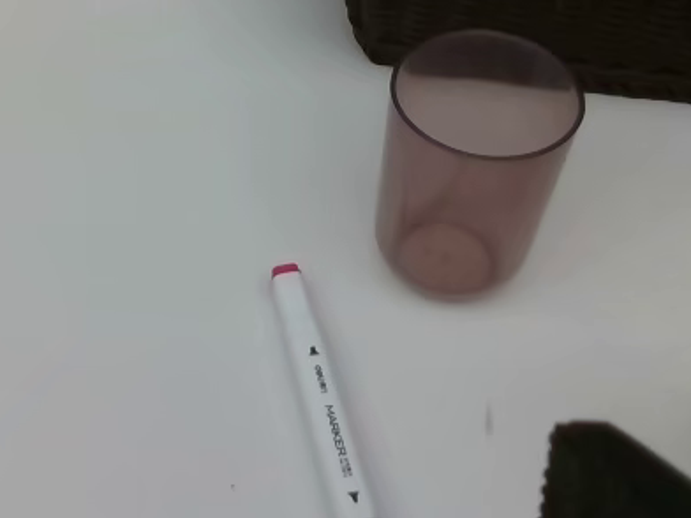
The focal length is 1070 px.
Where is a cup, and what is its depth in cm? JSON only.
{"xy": [476, 161], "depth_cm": 34.0}
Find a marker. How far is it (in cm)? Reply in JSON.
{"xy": [332, 436], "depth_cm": 35.8}
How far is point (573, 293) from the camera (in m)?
0.407
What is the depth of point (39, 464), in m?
0.367
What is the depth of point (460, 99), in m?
0.372
